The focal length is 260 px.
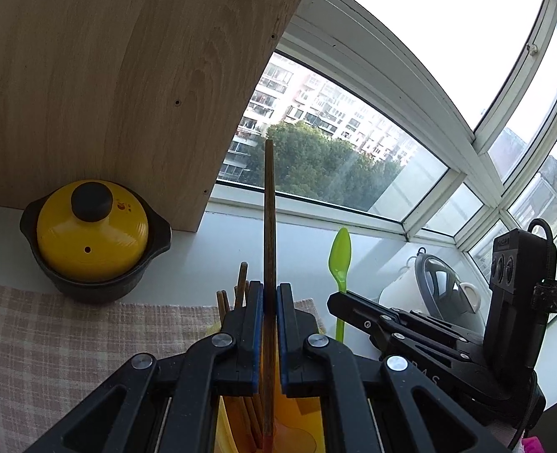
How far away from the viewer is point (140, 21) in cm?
18.3

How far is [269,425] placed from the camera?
0.370 ft

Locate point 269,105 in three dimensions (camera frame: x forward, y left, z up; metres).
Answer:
(0.429, 0.015, 0.219)

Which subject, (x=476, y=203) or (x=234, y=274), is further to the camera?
(x=476, y=203)

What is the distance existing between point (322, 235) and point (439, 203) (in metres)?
0.517

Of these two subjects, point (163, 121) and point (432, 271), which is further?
point (432, 271)

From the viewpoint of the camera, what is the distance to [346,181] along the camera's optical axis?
2.106ft

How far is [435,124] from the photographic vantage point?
48.3cm

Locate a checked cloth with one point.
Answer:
[16, 345]

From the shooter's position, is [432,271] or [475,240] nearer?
[432,271]

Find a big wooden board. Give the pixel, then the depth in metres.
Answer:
(108,78), 0.213 metres

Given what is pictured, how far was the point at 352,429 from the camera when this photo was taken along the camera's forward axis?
4.5 centimetres

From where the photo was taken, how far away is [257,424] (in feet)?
0.657

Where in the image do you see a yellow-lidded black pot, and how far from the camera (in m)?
(93, 239), 0.212 m

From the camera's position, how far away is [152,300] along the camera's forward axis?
299 millimetres

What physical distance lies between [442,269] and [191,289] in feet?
1.636

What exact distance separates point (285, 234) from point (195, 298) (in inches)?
10.32

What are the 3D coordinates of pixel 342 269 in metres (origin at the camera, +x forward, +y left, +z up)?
(0.191, -0.049, -0.033)

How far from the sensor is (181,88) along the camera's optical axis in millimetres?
262

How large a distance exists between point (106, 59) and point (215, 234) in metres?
0.333
